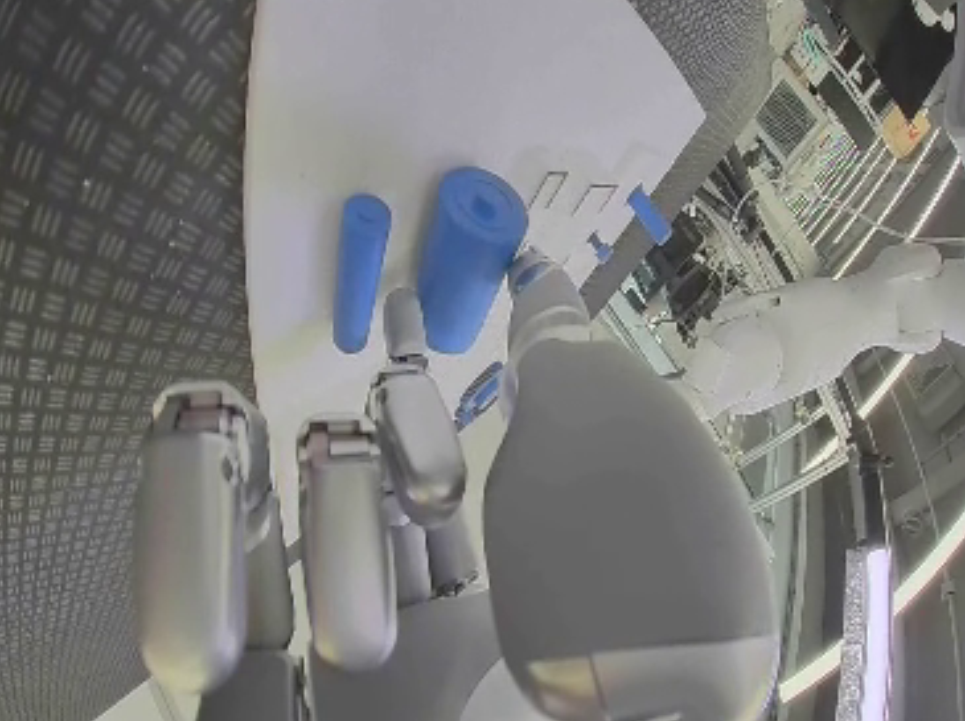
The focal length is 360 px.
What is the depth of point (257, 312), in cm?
10.0
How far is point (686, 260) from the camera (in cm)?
156.1
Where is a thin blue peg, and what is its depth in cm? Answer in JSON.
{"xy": [363, 268], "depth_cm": 9.9}
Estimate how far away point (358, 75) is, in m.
0.070
